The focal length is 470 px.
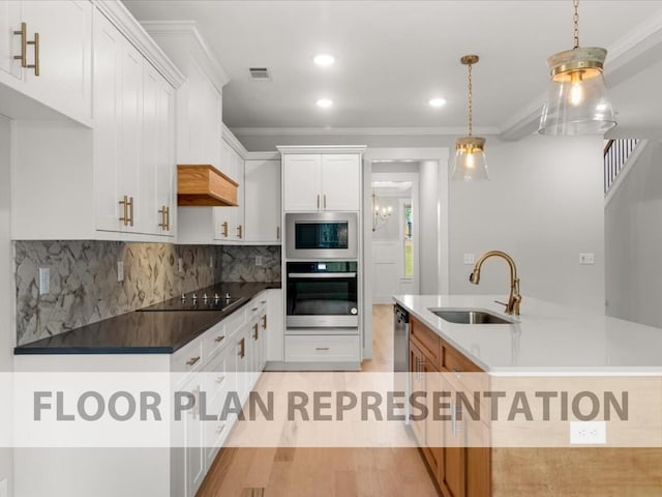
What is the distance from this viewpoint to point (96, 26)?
6.26 feet

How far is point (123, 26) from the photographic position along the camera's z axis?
7.00ft

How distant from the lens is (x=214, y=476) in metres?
2.63

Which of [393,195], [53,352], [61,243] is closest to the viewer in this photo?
[53,352]

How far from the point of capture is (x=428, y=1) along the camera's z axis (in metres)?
2.60

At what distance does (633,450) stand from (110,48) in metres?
2.53

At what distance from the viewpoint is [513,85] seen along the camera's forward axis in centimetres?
396

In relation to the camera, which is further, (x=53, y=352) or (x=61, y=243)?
(x=61, y=243)

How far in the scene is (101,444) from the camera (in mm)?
1889

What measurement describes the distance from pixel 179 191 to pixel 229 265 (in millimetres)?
2527

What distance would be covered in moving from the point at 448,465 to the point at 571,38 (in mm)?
2722

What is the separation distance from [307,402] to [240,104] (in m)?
2.74

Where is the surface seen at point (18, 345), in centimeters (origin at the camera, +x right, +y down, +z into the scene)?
(-124, 38, 187)

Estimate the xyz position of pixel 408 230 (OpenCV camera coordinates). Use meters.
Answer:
(1.70, -0.40, 10.42)

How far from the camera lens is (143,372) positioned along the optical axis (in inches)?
74.3

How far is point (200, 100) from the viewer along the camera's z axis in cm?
312

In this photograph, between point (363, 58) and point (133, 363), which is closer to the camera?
point (133, 363)

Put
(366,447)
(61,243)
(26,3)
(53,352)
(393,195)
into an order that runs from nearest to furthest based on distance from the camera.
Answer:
(26,3) → (53,352) → (61,243) → (366,447) → (393,195)

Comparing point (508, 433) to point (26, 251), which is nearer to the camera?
point (508, 433)

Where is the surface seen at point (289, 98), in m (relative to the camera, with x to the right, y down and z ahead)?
(-0.38, -1.35, 4.27)

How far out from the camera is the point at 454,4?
2.64m

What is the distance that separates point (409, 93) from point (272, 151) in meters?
1.84

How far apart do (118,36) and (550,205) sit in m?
4.74
